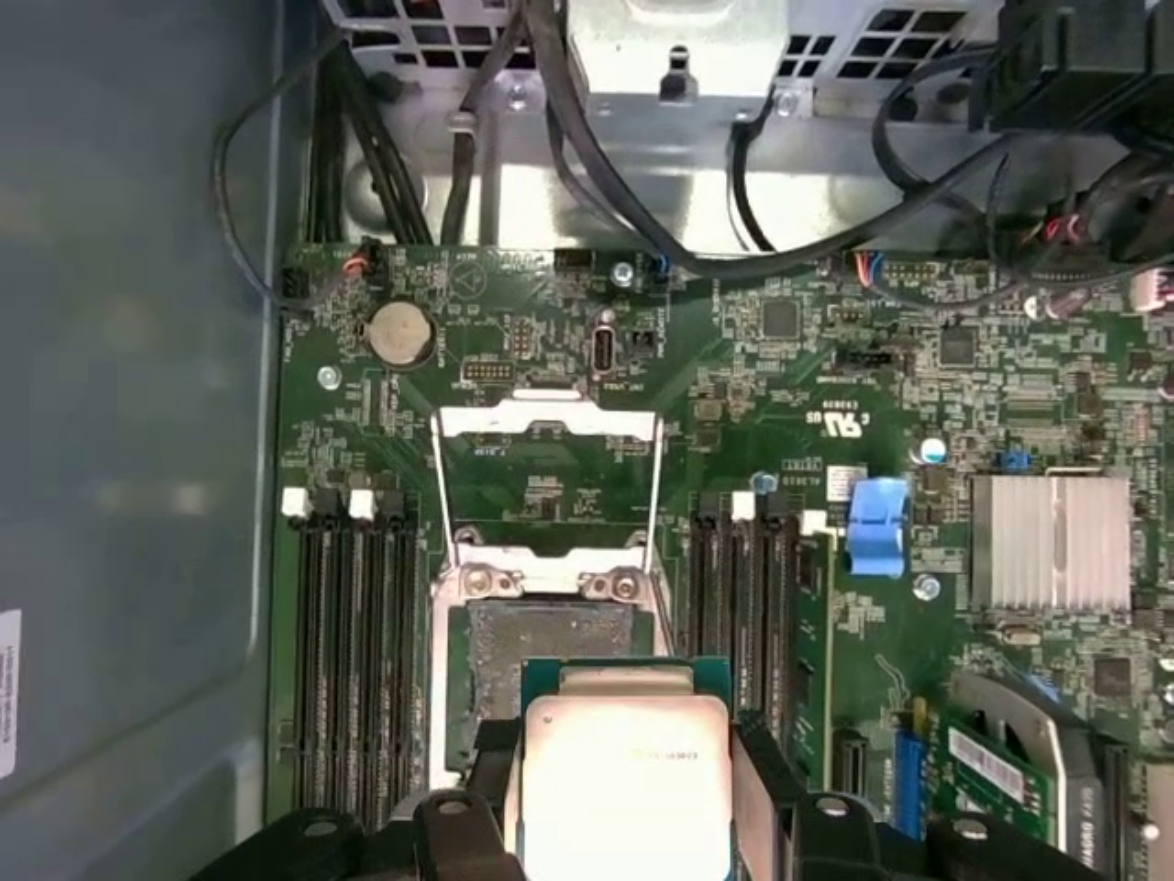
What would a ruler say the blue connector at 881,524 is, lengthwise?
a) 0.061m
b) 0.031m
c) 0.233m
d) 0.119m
b
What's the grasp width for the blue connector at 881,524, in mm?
17mm
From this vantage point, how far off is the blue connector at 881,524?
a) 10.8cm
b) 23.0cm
b
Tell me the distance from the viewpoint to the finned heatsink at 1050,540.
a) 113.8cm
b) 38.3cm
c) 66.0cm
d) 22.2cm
d
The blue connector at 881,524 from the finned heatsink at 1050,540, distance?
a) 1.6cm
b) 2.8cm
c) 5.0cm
c
